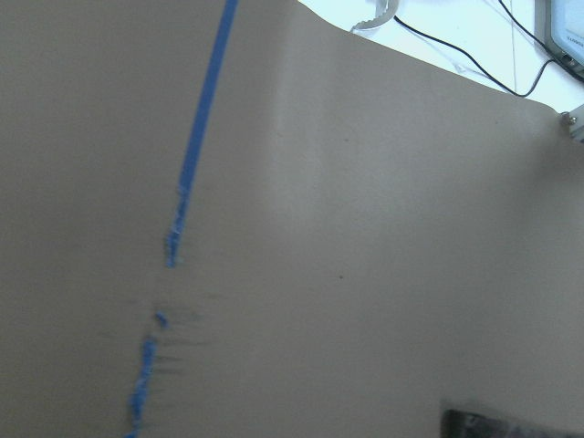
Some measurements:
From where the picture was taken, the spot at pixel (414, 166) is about 15.1 inches away.
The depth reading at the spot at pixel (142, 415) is 10.3 inches.
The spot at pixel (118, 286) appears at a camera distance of 11.0 inches.
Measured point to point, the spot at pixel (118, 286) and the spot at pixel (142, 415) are 3.3 inches apart.
